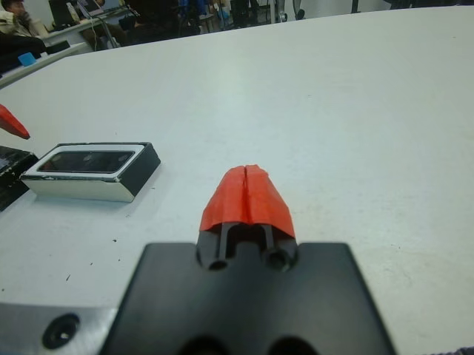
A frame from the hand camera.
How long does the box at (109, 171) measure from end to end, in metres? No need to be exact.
0.11 m
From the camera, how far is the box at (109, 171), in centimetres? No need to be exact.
16 cm
